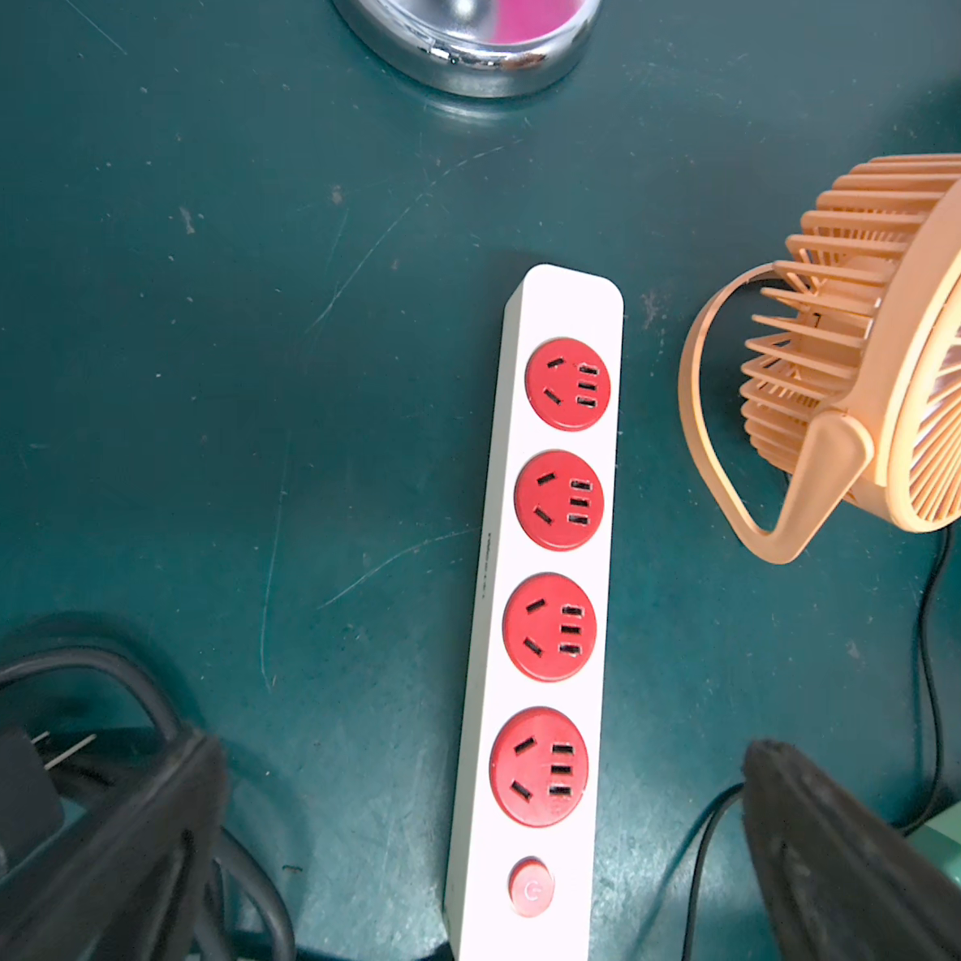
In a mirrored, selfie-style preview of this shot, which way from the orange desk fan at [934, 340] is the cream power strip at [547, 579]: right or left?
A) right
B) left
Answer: A) right
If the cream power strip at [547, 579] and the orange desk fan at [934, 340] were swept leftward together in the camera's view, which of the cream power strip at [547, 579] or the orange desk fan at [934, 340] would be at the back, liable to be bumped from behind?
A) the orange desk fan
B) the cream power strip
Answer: A) the orange desk fan
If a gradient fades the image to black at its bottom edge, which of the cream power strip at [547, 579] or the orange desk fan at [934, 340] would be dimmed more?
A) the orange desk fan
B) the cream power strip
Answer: B) the cream power strip
